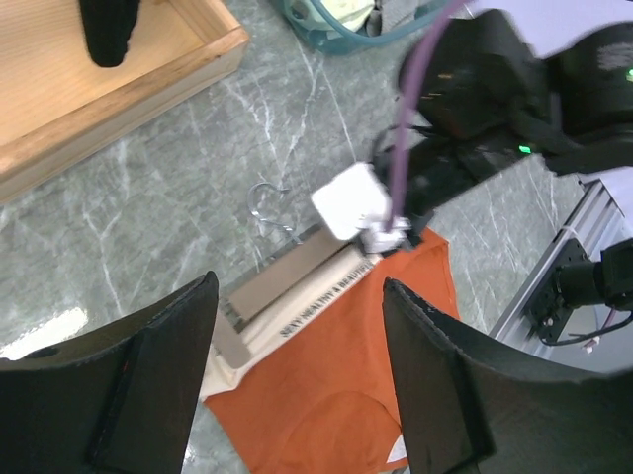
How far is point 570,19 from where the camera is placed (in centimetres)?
64.6

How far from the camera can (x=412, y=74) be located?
0.760ft

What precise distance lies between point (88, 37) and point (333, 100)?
29.5 centimetres

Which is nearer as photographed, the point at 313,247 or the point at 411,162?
the point at 411,162

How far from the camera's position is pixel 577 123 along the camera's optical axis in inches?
9.21

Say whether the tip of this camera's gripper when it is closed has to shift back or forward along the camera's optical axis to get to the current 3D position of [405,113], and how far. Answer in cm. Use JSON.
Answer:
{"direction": "forward", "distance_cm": 9.9}

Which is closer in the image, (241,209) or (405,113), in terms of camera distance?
(405,113)

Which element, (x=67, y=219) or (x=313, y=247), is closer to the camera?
(x=67, y=219)

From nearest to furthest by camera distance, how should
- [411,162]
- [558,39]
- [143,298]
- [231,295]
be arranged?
[411,162], [143,298], [231,295], [558,39]

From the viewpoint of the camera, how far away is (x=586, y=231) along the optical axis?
0.679 metres

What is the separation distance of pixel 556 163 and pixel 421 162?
8.9 cm

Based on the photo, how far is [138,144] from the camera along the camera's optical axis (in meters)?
0.362

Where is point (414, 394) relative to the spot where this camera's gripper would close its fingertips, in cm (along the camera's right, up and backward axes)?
(3.2, -2.4, 4.7)

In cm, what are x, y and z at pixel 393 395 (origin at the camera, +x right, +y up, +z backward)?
(8.5, -17.0, -42.0)

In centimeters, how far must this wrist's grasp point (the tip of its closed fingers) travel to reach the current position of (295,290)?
21.9

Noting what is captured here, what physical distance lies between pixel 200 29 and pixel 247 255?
0.241 metres

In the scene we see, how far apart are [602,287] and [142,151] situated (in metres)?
0.603

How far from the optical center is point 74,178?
12.99 inches

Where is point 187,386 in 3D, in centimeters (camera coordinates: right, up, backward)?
(-3.9, -4.5, -11.6)

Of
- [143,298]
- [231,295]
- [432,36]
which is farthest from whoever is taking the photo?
[231,295]

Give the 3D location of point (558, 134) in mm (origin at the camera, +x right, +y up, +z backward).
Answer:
(148, 64, -234)

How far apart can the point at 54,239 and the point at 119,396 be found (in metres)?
0.295

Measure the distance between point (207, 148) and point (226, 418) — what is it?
258 mm

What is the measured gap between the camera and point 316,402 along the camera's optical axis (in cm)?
37.8

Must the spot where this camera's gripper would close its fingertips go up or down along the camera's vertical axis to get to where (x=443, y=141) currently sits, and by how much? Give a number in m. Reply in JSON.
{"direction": "up", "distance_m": 0.089}

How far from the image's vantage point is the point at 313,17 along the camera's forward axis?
1.480 ft

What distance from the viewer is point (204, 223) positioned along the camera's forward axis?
0.373 meters
